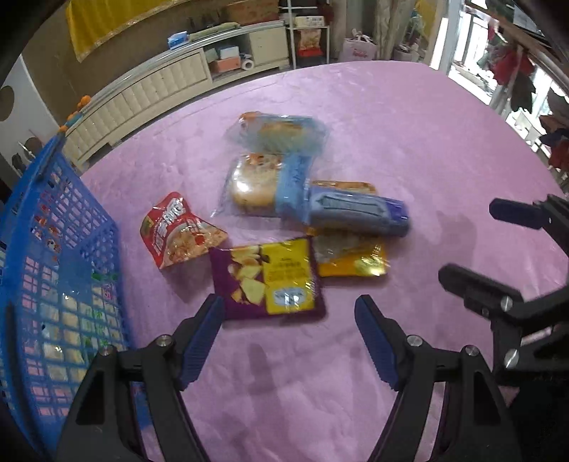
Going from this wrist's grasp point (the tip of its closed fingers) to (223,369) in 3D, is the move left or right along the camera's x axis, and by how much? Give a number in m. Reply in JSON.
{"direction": "left", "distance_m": 0.043}

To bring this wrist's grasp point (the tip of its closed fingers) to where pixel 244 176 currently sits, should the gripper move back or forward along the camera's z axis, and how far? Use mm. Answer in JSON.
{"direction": "forward", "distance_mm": 48}

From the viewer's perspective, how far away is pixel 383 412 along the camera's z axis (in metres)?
0.103

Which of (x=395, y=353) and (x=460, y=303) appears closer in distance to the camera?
(x=395, y=353)

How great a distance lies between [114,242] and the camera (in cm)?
18.5

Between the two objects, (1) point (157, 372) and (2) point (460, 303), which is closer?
(1) point (157, 372)

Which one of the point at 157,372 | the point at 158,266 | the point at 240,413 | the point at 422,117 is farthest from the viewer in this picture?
the point at 422,117

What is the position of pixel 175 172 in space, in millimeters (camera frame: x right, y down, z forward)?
(-124, -75, 216)

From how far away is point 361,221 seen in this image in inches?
5.80

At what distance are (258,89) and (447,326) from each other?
383 millimetres

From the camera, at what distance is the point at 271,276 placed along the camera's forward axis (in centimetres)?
14.4

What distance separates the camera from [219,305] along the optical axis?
4.22 inches

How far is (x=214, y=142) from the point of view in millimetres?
227

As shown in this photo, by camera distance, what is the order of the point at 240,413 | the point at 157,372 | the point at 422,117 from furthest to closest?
1. the point at 422,117
2. the point at 240,413
3. the point at 157,372

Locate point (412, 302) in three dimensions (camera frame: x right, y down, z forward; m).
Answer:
(0.092, 0.047, 0.136)

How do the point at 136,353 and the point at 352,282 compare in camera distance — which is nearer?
the point at 136,353

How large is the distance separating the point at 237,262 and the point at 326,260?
2.43 inches

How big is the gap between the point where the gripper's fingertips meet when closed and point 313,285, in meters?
0.023

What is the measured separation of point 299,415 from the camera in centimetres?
11.1

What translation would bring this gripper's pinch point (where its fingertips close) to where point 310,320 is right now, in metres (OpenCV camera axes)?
(0.017, 0.020, 0.010)

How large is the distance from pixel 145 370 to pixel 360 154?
23.3 centimetres

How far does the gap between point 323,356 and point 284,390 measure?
0.115 feet

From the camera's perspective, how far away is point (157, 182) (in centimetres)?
21.3

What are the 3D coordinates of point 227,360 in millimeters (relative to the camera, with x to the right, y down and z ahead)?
(-41, 84, 131)

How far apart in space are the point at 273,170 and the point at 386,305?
0.451 feet

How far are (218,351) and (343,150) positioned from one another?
0.211 metres

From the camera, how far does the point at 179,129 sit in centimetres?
25.7
